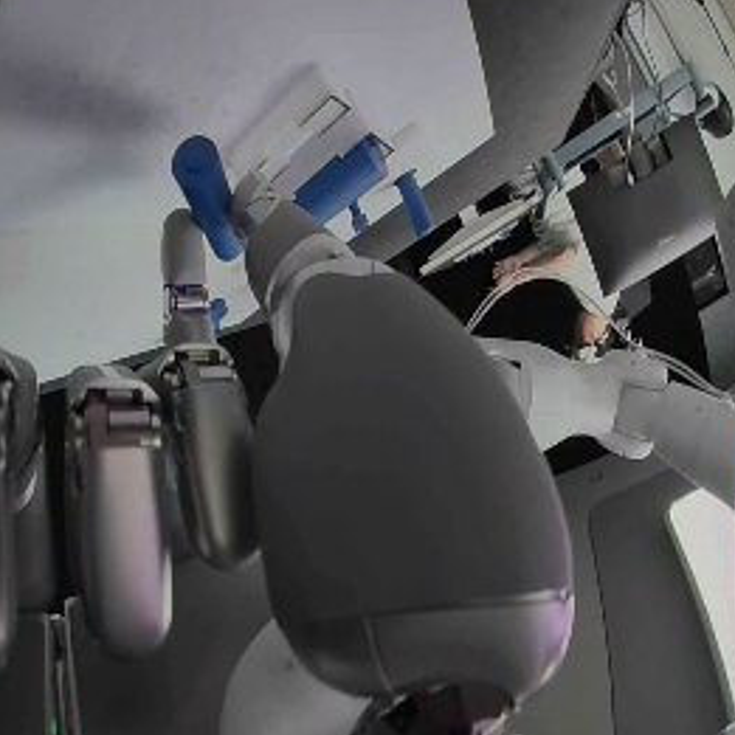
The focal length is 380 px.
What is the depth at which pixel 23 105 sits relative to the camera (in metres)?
0.063

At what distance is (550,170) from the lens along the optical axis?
121.3 cm

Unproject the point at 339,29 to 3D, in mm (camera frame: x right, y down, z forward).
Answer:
(-5, -103, 122)

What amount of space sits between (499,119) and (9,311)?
421 mm

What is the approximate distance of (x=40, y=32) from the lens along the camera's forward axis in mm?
51

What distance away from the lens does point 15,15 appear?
1.69 inches

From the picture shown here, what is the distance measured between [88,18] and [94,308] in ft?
0.585

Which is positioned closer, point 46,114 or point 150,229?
point 46,114

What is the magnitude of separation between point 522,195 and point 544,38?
4.857 feet

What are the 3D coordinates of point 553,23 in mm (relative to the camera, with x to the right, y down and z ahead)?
(144, -182, 214)

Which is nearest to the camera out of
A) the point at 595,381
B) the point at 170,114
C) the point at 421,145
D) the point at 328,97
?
the point at 170,114

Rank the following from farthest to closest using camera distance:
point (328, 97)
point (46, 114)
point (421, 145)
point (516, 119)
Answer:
point (516, 119) → point (421, 145) → point (328, 97) → point (46, 114)

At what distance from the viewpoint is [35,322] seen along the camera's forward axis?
0.156m

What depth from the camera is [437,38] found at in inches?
6.32

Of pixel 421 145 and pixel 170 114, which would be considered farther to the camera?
pixel 421 145

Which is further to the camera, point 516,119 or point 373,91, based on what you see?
point 516,119

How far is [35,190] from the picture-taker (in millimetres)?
90

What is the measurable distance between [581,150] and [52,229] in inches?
58.81

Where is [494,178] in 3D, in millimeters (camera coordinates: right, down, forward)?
(224, -245, 603)

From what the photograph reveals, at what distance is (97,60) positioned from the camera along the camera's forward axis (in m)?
0.070

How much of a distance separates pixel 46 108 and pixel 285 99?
0.097 meters

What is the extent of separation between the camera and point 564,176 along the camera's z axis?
1.240 meters

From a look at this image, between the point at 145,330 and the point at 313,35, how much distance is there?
0.253 m
